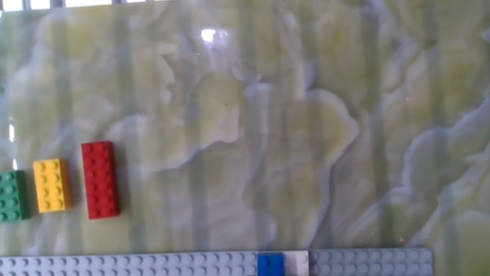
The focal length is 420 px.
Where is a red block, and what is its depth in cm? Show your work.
Position in the image: (98, 151)
Opposite edges: (96, 142), (104, 216)
Apparent size = √((104 − 96)² + (216 − 142)²) = 74 px
Real size ≈ 4.6 cm
Distance from the camera = focal length × real size ÷ apparent size = 420 × 4.6 ÷ 74 = 26.1 cm
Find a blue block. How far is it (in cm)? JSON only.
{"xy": [271, 267], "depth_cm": 25.8}
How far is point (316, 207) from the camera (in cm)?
27.4
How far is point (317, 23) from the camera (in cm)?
27.7
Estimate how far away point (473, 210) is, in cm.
27.6
